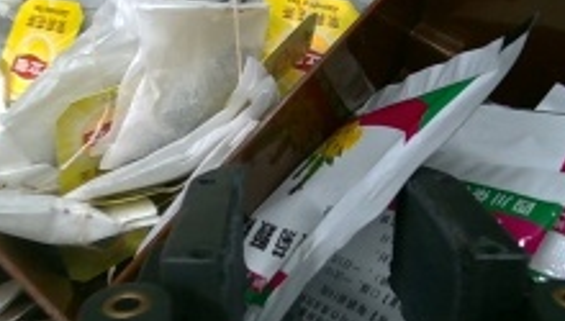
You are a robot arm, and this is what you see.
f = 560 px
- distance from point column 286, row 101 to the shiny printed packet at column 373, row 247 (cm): 3.7
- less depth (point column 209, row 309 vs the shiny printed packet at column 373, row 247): point column 209, row 309
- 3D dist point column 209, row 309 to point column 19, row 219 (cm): 6.9
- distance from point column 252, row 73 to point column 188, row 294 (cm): 6.5
